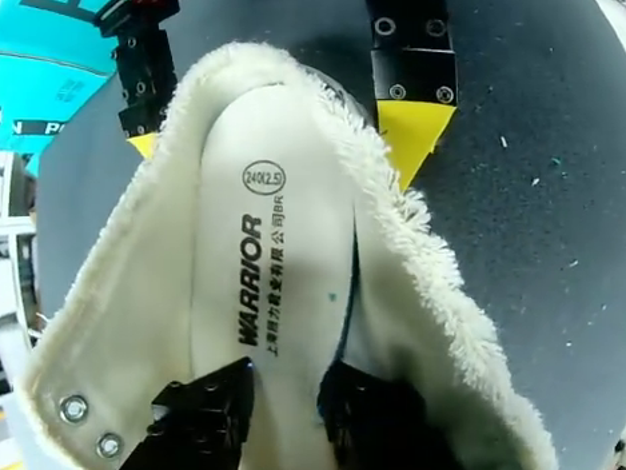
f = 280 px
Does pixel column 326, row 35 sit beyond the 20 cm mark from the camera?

no

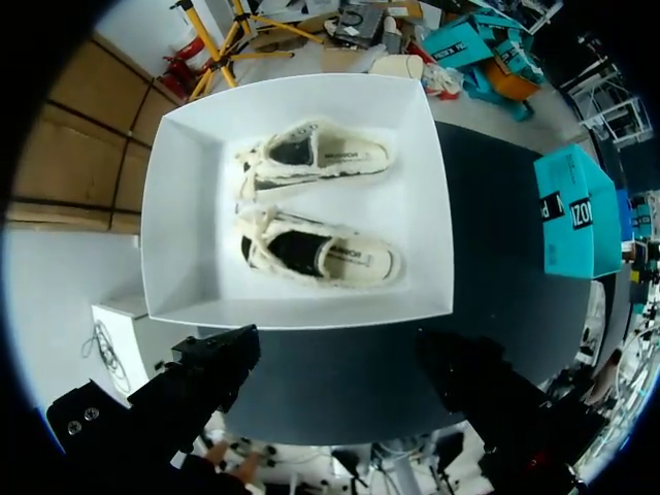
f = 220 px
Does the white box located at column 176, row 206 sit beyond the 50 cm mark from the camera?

no

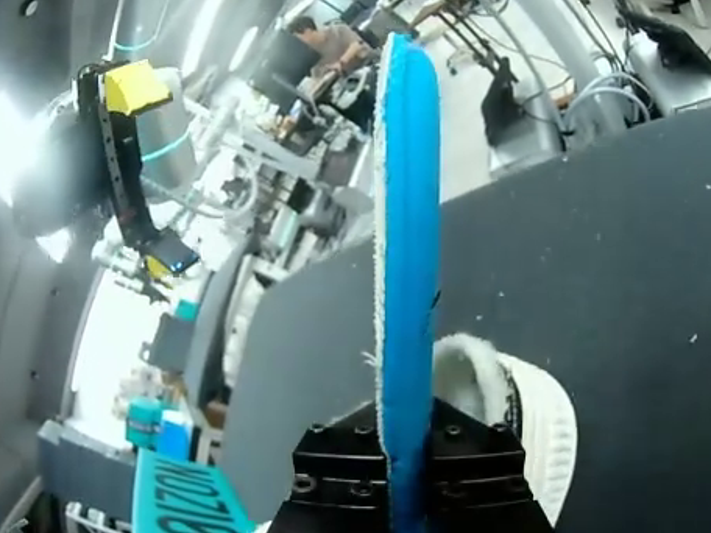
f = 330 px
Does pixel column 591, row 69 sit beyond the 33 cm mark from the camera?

yes

